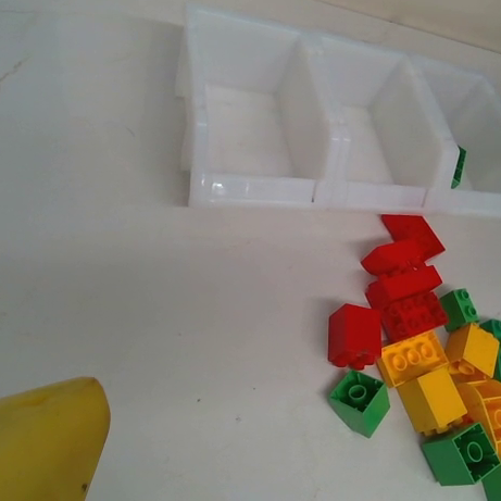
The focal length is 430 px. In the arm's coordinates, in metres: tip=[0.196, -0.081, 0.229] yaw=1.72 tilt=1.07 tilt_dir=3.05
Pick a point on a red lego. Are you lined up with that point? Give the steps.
Red lego: pixel (353, 324)
Going straight down, the gripper lands at: (180, 473)
Error right in the picture ≈ 0.109 m
Error up in the picture ≈ 0.101 m
Picture right, in the arm's axes = (cos(yaw), sin(yaw)) = (cos(1.72), sin(1.72)) = (-0.149, 0.989)
Picture up, in the arm's axes = (-sin(yaw), cos(yaw)) = (-0.989, -0.149)
Move = error right × picture right + error up × picture up = 0.109 × (-0.149, 0.989) + 0.101 × (-0.989, -0.149) = (-0.116, 0.093) m
Target = tip + move = (0.196, -0.081) + (-0.116, 0.093) = (0.080, 0.012) m
Length of the move = √((-0.116)² + 0.093²) = 0.149 m
Lined up (within 0.02 m)? 0.149 ≥ 0.02, so no
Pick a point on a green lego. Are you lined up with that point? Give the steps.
Green lego: pixel (359, 398)
Going straight down, the gripper lands at: (180, 473)
Error right in the picture ≈ 0.116 m
Error up in the picture ≈ 0.049 m
Picture right, in the arm's axes = (cos(yaw), sin(yaw)) = (cos(1.72), sin(1.72)) = (-0.149, 0.989)
Picture up, in the arm's axes = (-sin(yaw), cos(yaw)) = (-0.989, -0.149)
Move = error right × picture right + error up × picture up = 0.116 × (-0.149, 0.989) + 0.049 × (-0.989, -0.149) = (-0.066, 0.107) m
Target = tip + move = (0.196, -0.081) + (-0.066, 0.107) = (0.130, 0.026) m
Length of the move = √((-0.066)² + 0.107²) = 0.126 m
Lined up (within 0.02 m)? 0.126 ≥ 0.02, so no
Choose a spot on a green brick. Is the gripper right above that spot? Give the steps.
Green brick: pixel (455, 302)
Going straight down, the gripper lands at: (180, 473)
Error right in the picture ≈ 0.218 m
Error up in the picture ≈ 0.139 m
Picture right, in the arm's axes = (cos(yaw), sin(yaw)) = (cos(1.72), sin(1.72)) = (-0.149, 0.989)
Picture up, in the arm's axes = (-sin(yaw), cos(yaw)) = (-0.989, -0.149)
Move = error right × picture right + error up × picture up = 0.218 × (-0.149, 0.989) + 0.139 × (-0.989, -0.149) = (-0.170, 0.195) m
Target = tip + move = (0.196, -0.081) + (-0.170, 0.195) = (0.026, 0.114) m
Length of the move = √((-0.170)² + 0.195²) = 0.259 m
Lined up (within 0.02 m)? 0.259 ≥ 0.02, so no
